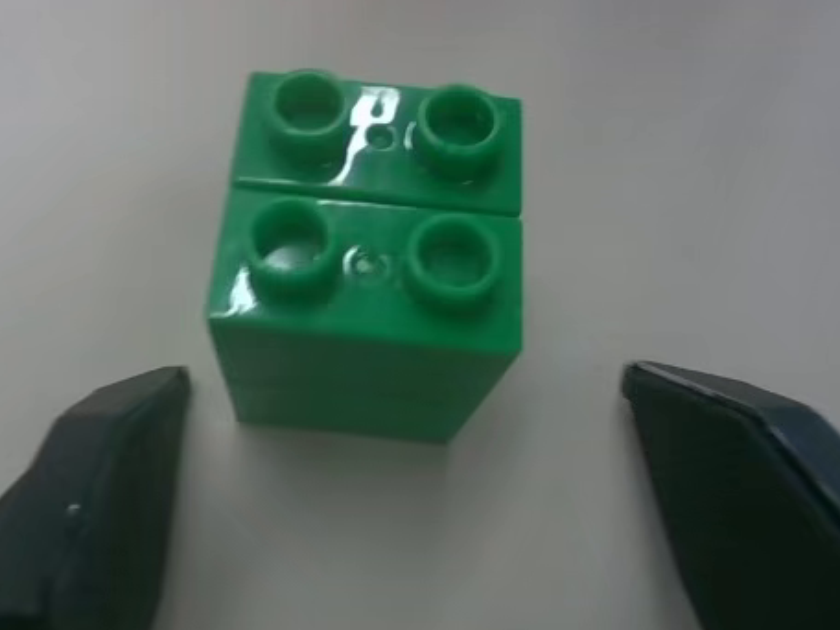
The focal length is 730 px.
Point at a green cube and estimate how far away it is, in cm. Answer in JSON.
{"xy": [373, 279], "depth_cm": 7.6}
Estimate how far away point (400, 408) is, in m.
0.086
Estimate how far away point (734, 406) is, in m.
0.074
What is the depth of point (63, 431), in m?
0.074
